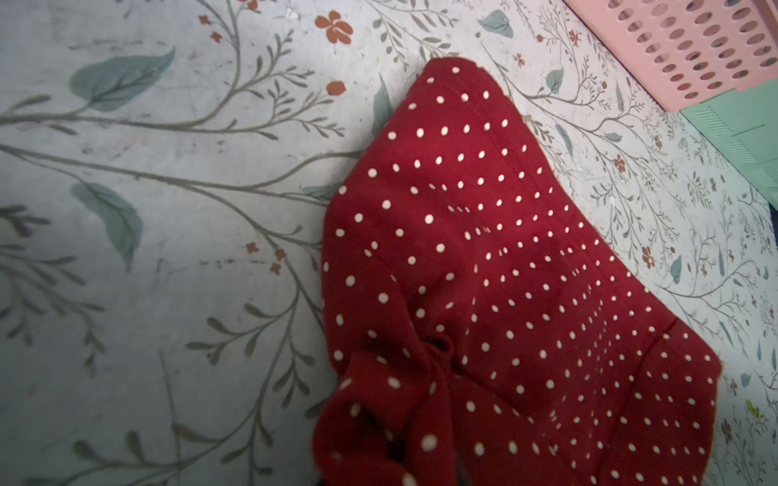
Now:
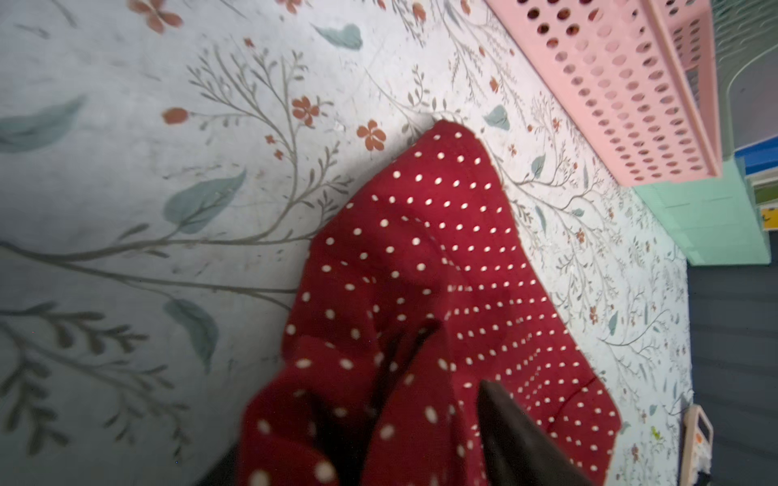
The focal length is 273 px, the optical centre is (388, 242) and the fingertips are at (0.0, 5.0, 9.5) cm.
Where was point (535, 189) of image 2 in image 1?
[554, 105]
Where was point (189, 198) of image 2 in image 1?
[102, 73]
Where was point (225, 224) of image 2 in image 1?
[150, 106]
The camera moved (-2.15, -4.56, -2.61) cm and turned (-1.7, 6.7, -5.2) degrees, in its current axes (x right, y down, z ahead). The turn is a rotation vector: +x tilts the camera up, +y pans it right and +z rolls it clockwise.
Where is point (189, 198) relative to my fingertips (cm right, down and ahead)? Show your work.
Same point in image 1: (102, 73)
Lens distortion: small
With the camera's turn undone = (102, 73) rotated by (1.7, -6.7, 5.2) degrees = (38, 4)
Shift in y = 4 - 198 = -194 px
Pixels from centre = 4 - 242 = -238 px
Depth = (focal length * move down - pixels from centre * move ahead) / shift = (273 * (-4.56) - (-238) * (-2.61)) / (-194) = (-1244.88 - 621.18) / (-194) = -1866.06 / (-194) = 9.6 cm
Right of the camera = (x - centre x) * depth / focal length = (189 - 388) * 9.6 / 273 = -7.0 cm
Down from the camera = (y - centre y) * depth / focal length = (198 - 242) * 9.6 / 273 = -1.5 cm
From the fingertips = (right, down, depth) - fingertips = (-7.0, -1.5, 9.6) - (0.0, 5.0, 9.5) = (-7.0, -6.5, 0.1) cm
Between the fingers? no
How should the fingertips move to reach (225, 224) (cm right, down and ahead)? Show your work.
Same point in image 1: (150, 106)
Lens distortion: small
With the camera's turn undone = (150, 106) rotated by (1.7, -6.7, 5.2) degrees = (98, 53)
Shift in y = 53 - 224 = -171 px
Pixels from centre = 53 - 242 = -189 px
Depth = (focal length * move down - pixels from centre * move ahead) / shift = (273 * (-4.56) - (-189) * (-2.61)) / (-171) = (-1244.88 - 493.29) / (-171) = -1738.17 / (-171) = 10.2 cm
Right of the camera = (x - centre x) * depth / focal length = (225 - 388) * 10.2 / 273 = -6.1 cm
Down from the camera = (y - centre y) * depth / focal length = (224 - 242) * 10.2 / 273 = -0.7 cm
From the fingertips = (right, down, depth) - fingertips = (-6.1, -0.7, 10.2) - (0.0, 5.0, 9.5) = (-6.1, -5.7, 0.7) cm
Between the fingers? no
